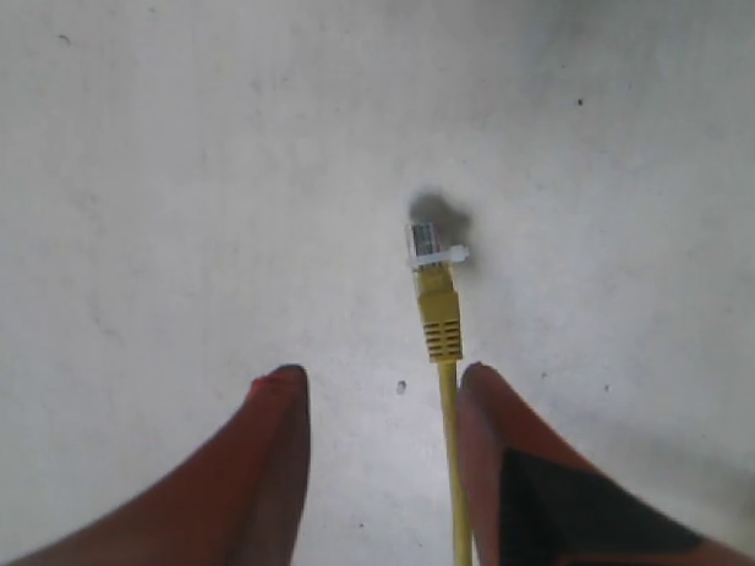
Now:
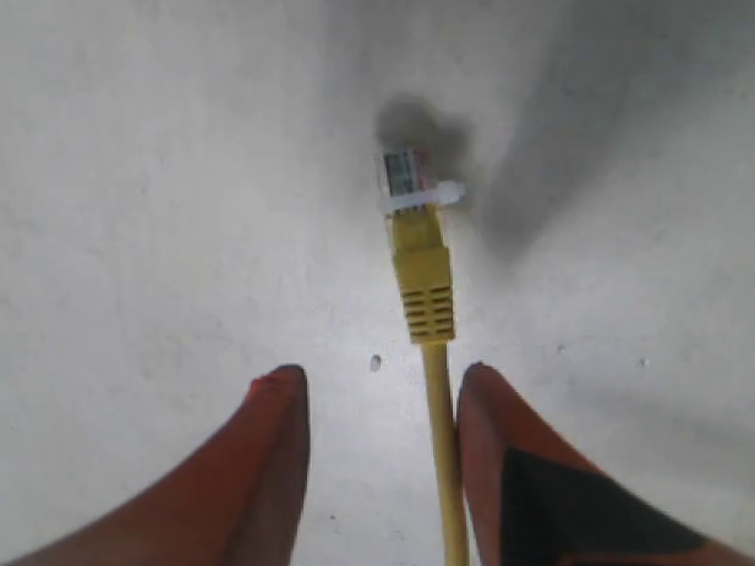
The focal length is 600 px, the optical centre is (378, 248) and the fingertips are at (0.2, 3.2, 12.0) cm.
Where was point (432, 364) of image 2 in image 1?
[445, 379]
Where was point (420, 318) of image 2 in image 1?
[436, 343]
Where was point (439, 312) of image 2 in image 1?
[451, 339]
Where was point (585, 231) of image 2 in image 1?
[560, 284]
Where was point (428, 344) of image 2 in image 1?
[442, 363]
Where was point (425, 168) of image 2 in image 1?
[441, 236]
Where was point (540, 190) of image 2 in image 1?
[527, 254]
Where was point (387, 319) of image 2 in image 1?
[411, 352]
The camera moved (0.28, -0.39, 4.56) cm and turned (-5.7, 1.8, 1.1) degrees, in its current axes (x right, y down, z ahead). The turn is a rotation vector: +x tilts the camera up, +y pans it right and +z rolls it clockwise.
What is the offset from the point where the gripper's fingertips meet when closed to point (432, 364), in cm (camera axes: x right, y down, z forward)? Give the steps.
Match in image 1: (445, 379)
Lens distortion: small
Without the rotation = (445, 379) rotated by (5.7, -1.8, -1.1) degrees = (427, 316)
Shift in y = 316 - 364 = -48 px
Pixels from centre = 316 - 248 = 68 px
Depth = (focal length * move down - pixels from centre * move ahead) / shift = (600 * (-0.39) - 68 * 4.56) / (-48) = (-234 - 310.08) / (-48) = -544.08 / (-48) = 11.3 cm
Right of the camera = (x - centre x) * depth / focal length = (432 - 378) * 11.3 / 600 = 1.0 cm
Down from the camera = (y - centre y) * depth / focal length = (364 - 248) * 11.3 / 600 = 2.2 cm
From the fingertips = (right, down, depth) - fingertips = (1.0, 2.2, 11.3) - (0.2, 3.2, 12.0) = (0.8, -1.0, -0.7) cm
Is that point where the fingertips would close? maybe
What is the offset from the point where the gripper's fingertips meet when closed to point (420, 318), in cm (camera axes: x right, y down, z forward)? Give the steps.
Match in image 1: (436, 343)
Lens distortion: small
Without the rotation = (436, 343) rotated by (5.7, -1.8, -1.1) degrees = (418, 281)
Shift in y = 281 - 318 = -37 px
Pixels from centre = 281 - 248 = 33 px
Depth = (focal length * move down - pixels from centre * move ahead) / shift = (600 * (-0.39) - 33 * 4.56) / (-37) = (-234 - 150.48) / (-37) = -384.48 / (-37) = 10.4 cm
Right of the camera = (x - centre x) * depth / focal length = (420 - 378) * 10.4 / 600 = 0.7 cm
Down from the camera = (y - centre y) * depth / focal length = (318 - 248) * 10.4 / 600 = 1.2 cm
From the fingertips = (right, down, depth) - fingertips = (0.7, 1.2, 10.4) - (0.2, 3.2, 12.0) = (0.5, -2.0, -1.6) cm
Is that point where the fingertips would close? no
